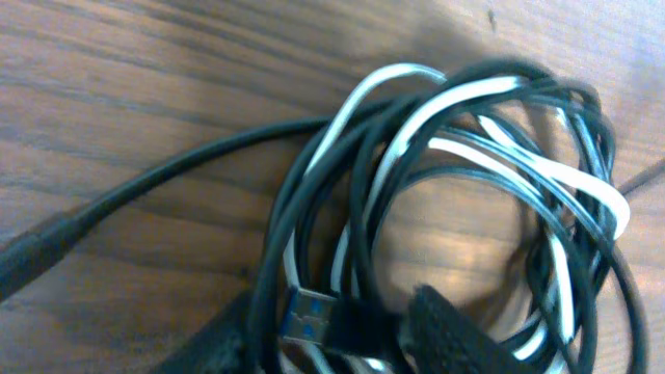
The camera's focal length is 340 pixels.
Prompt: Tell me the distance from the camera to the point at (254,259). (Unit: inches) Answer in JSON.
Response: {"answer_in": 3.9}

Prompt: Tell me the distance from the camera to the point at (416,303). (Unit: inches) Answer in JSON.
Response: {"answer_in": 3.5}

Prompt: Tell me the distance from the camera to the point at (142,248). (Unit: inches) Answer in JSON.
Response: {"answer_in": 3.4}

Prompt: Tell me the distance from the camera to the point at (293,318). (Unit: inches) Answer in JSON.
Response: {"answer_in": 3.1}

